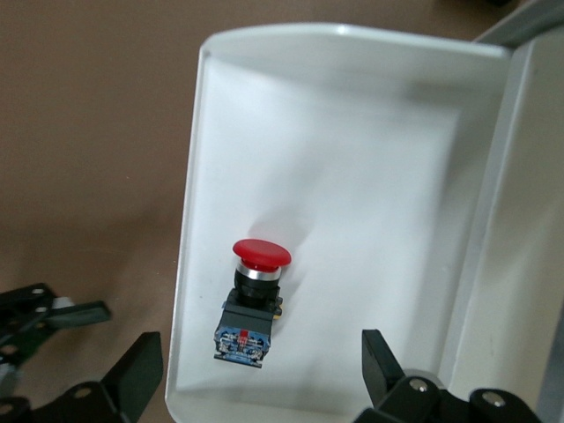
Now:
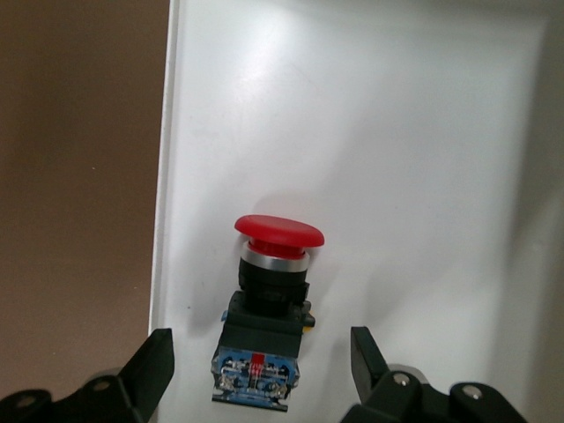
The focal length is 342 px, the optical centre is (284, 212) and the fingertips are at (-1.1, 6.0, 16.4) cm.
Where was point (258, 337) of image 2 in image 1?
[244, 320]
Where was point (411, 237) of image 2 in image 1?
[356, 257]
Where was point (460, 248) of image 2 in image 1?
[390, 265]
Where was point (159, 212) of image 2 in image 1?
[183, 233]
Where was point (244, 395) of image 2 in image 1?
[234, 355]
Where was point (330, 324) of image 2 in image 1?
[296, 313]
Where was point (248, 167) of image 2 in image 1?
[244, 205]
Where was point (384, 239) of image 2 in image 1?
[336, 257]
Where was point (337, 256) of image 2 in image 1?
[302, 267]
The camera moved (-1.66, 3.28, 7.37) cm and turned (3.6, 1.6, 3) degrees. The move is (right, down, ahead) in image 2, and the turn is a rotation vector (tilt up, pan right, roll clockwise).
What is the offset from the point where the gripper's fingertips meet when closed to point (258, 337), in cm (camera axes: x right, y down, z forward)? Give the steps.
Same point in image 1: (244, 320)
Lens distortion: small
With the camera's turn undone = (244, 320) rotated by (-3.6, -1.6, -3) degrees = (240, 347)
Disparity in x = 240 - 258 = -18 px
Pixels from centre = 240 - 284 = -44 px
Depth = (focal length × move right - pixels from centre × move ahead) / disparity = (342 × (-1.66) - (-44) × 7.37) / (-18) = (-567.72 - (-324.28)) / (-18) = -243.44 / (-18) = 13.5 cm
Right of the camera = (x - centre x) × depth / focal length = (258 - 284) × 13.5 / 342 = -1.0 cm
Down from the camera = (y - centre y) × depth / focal length = (337 - 212) × 13.5 / 342 = 4.9 cm
Offset = (right, down, depth) - fingertips = (-1.0, 4.9, 13.5) - (-1.1, 6.0, 16.4) = (0.1, -1.1, -2.9) cm
If I closed now, would that point be between the fingertips? maybe
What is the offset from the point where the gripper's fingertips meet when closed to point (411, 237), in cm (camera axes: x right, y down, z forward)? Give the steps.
Same point in image 1: (356, 257)
Lens distortion: small
With the camera's turn undone = (356, 257) rotated by (-3.6, -1.6, -3) degrees = (350, 275)
Disparity in x = 350 - 411 = -61 px
Pixels from centre = 350 - 284 = 66 px
Depth = (focal length × move right - pixels from centre × move ahead) / disparity = (342 × (-1.66) - 66 × 7.37) / (-61) = (-567.72 - 486.42) / (-61) = -1054.14 / (-61) = 17.3 cm
Right of the camera = (x - centre x) × depth / focal length = (411 - 284) × 17.3 / 342 = 6.4 cm
Down from the camera = (y - centre y) × depth / focal length = (237 - 212) × 17.3 / 342 = 1.3 cm
Offset = (right, down, depth) - fingertips = (6.4, 1.3, 17.3) - (-1.1, 6.0, 16.4) = (7.5, -4.7, 0.9) cm
If I closed now, would that point be between the fingertips? no
